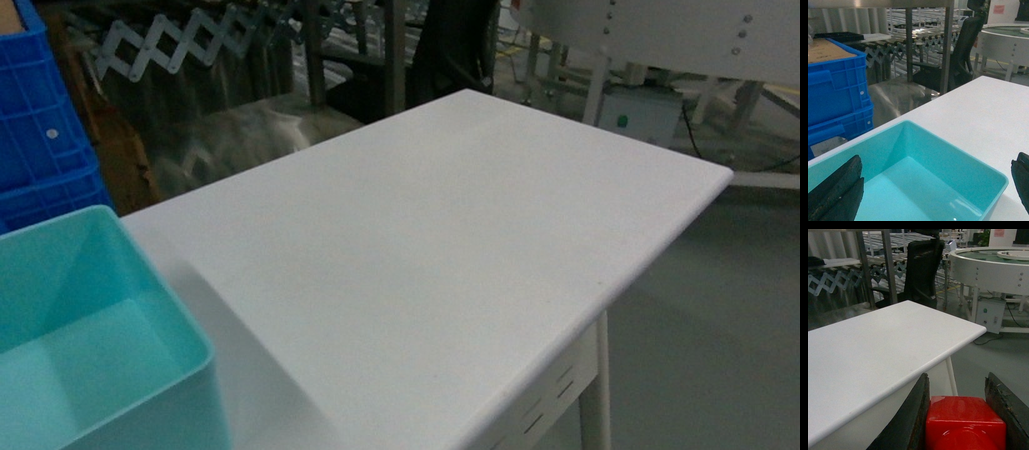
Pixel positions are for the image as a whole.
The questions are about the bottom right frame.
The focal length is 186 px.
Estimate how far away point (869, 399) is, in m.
0.428
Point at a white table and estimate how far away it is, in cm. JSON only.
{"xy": [858, 362], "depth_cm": 54.7}
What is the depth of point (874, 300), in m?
1.691
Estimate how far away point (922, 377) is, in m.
0.094
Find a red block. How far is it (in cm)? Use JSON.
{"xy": [966, 422], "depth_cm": 7.3}
